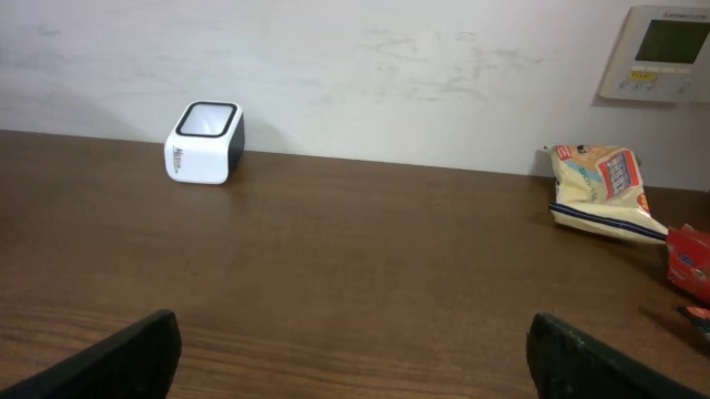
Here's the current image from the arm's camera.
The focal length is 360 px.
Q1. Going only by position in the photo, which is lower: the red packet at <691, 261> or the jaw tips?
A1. In the photo, the jaw tips appear lower than the red packet at <691, 261>.

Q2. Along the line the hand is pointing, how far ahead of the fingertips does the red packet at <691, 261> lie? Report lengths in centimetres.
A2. Something like 22.3 cm.

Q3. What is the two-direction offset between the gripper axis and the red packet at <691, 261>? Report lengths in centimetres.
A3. In the tool frame, pointing the fingers straight at the red packet at <691, 261> calls for a shift of 33.1 cm to the right and 13.0 cm down.

